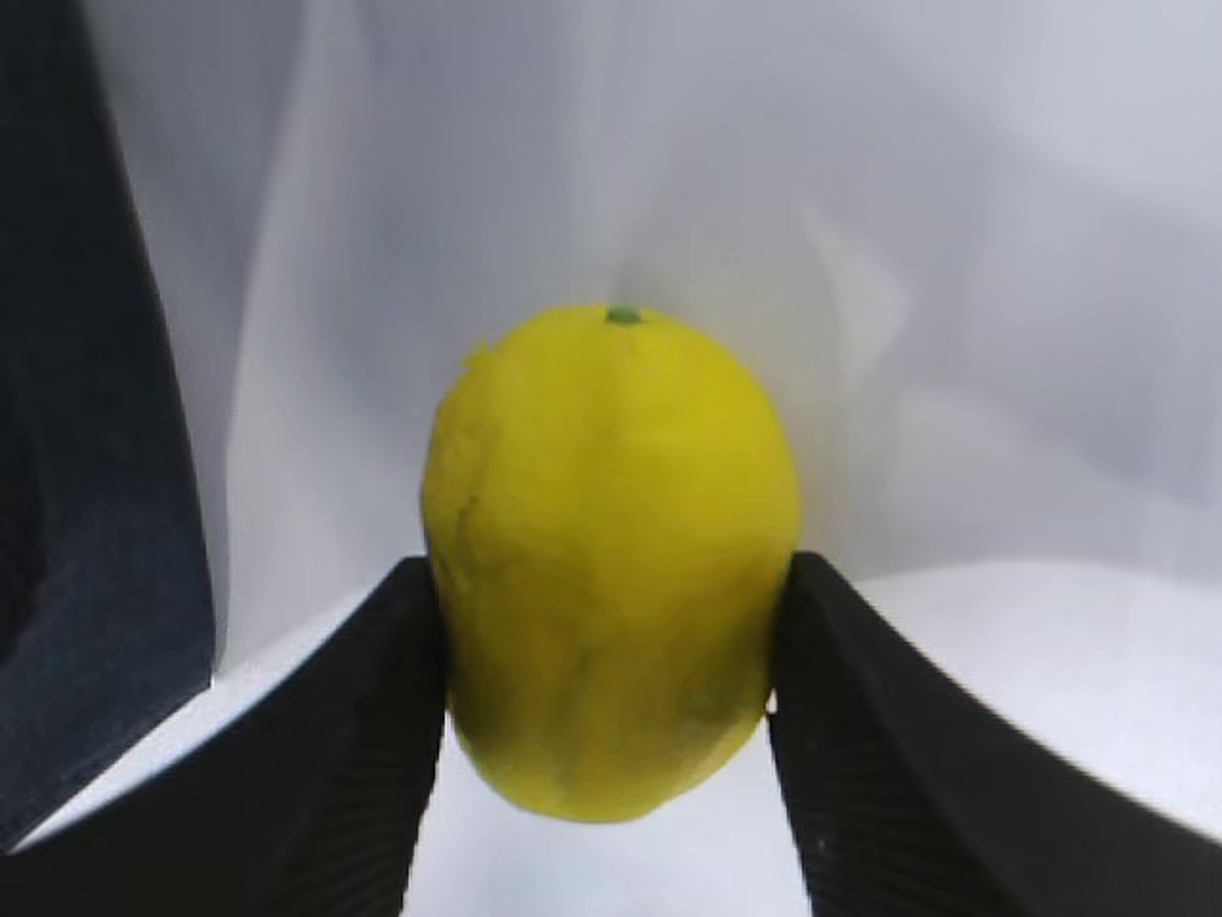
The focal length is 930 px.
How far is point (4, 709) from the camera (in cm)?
14.7
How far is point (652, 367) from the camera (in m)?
0.11
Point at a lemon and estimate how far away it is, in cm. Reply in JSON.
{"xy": [613, 507], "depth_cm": 10.2}
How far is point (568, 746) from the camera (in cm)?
10.8
